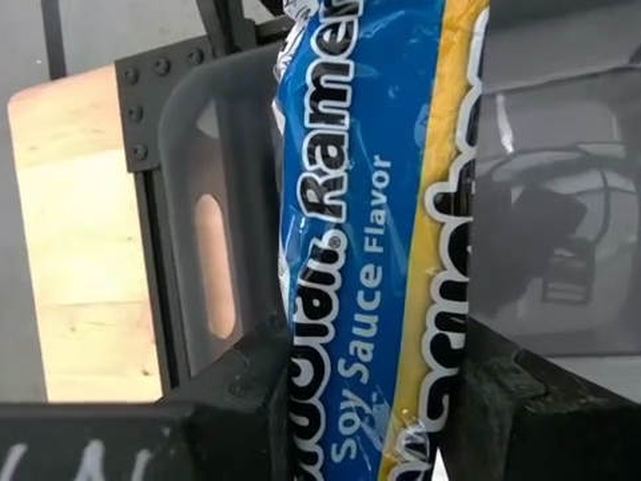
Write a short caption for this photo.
A gripper holds a packet of soy sauce flavor ramen above a gray plastic bin.

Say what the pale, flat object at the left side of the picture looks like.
It looks like a light-colored wooden board attached to a black bracket.

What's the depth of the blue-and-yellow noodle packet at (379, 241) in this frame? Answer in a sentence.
The blue-and-yellow noodle packet at (379, 241) has a depth from the camera of 75 millimetres.

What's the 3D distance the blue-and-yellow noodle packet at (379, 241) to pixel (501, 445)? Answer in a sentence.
Measured point to point, the blue-and-yellow noodle packet at (379, 241) and pixel (501, 445) are 36 millimetres apart.

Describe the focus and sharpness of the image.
The image is somewhat soft, but the large printed lettering is still readable.

